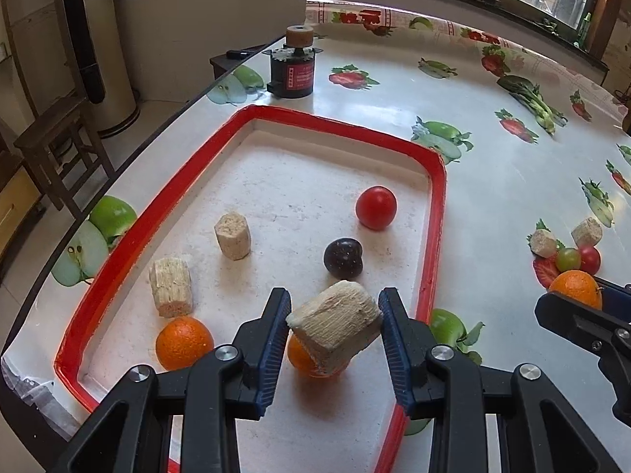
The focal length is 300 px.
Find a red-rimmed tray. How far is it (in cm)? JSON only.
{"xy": [268, 153], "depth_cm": 28.4}
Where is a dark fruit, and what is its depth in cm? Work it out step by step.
Pixel: (344, 252)
Edges: (323, 258), (361, 258)
Size in the image = 361 - 323 = 38 px
Physical size: about 2.5 cm
Distance from the camera = focal length * physical size / size in the image = 300 * 2.5 / 38 = 19.7 cm
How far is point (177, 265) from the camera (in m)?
0.174
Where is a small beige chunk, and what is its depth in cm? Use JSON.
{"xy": [233, 234], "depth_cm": 18.9}
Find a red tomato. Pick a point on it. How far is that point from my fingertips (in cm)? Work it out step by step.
Where the fingertips would meet: at (332, 297), depth: about 13.1 cm
Red tomato: at (376, 205), depth: about 21.7 cm
Forward = object depth - fingertip depth = 21.7 - 13.1 = 8.6 cm
Right of the fingertips: about 3.2 cm
Down from the fingertips: about -4.4 cm
Distance = sqrt(forward^2 + right^2 + down^2) = sqrt(8.6^2 + 3.2^2 + (-4.4)^2) = 10.2 cm
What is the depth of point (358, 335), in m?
0.102
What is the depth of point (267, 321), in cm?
9.7
